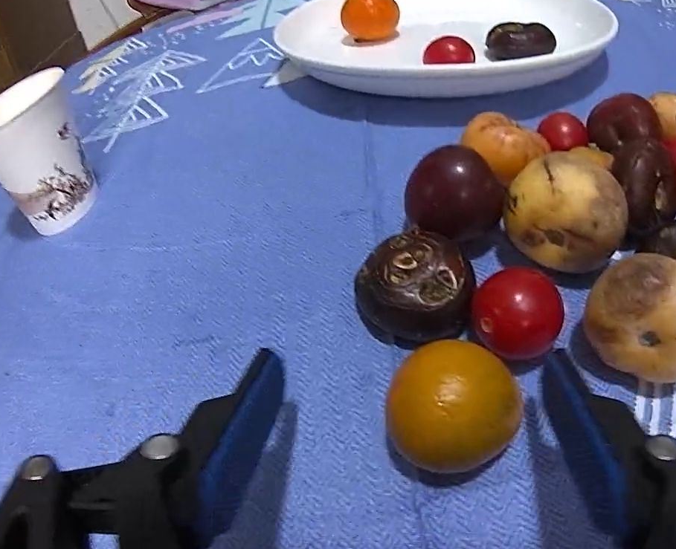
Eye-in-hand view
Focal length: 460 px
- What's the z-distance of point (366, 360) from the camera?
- Roughly 0.156 m
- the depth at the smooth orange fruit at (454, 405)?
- Roughly 0.106 m
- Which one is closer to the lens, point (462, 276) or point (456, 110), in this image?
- Point (462, 276)
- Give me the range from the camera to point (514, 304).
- Roughly 0.130 m
